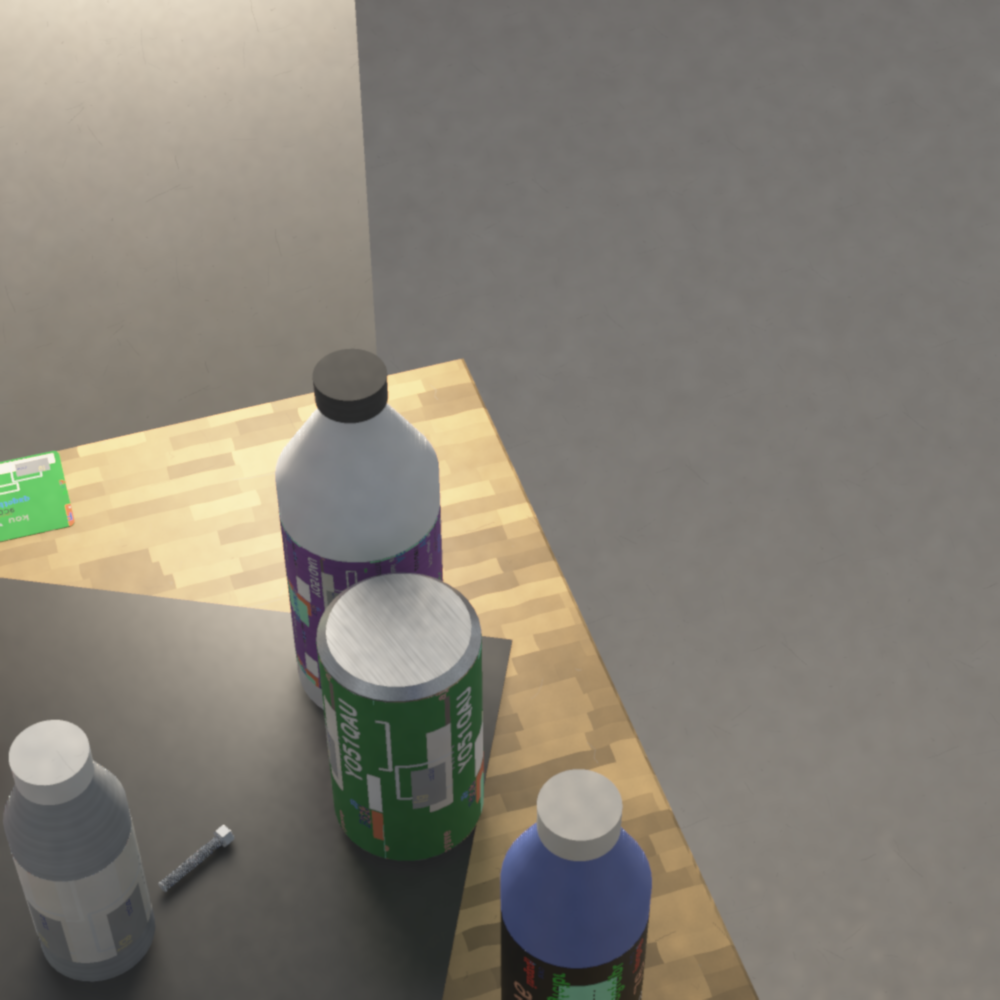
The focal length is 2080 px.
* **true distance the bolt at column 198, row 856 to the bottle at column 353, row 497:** 17.5cm
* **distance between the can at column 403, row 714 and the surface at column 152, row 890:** 15.6cm
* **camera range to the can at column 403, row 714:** 81.5cm
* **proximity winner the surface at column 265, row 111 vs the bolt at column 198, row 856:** The bolt at column 198, row 856
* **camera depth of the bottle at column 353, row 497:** 84.8cm
